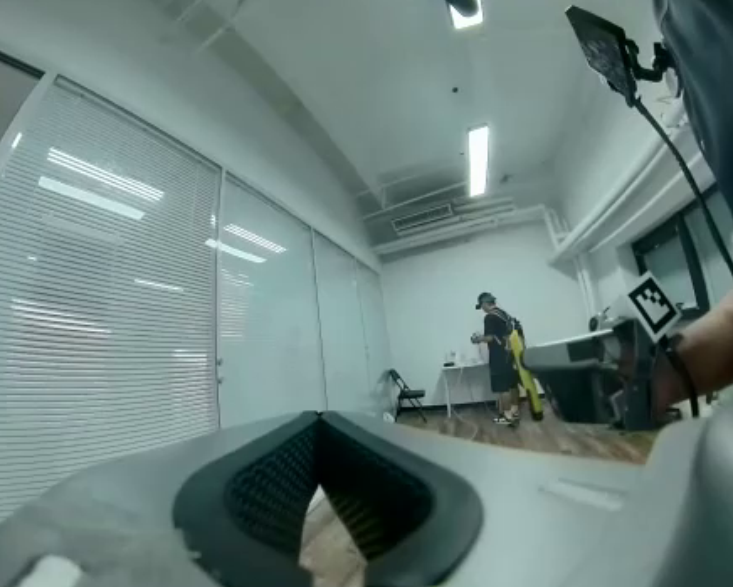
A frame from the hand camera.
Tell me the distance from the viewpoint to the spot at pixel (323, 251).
Approximately 267.4 cm.
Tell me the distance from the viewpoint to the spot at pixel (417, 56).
Approximately 177.8 cm.
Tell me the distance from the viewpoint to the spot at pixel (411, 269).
Approximately 441.7 cm.
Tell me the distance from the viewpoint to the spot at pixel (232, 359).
Approximately 129.8 cm.
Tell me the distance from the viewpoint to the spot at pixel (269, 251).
Approximately 179.4 cm.
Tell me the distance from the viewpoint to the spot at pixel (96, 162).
Approximately 65.2 cm.
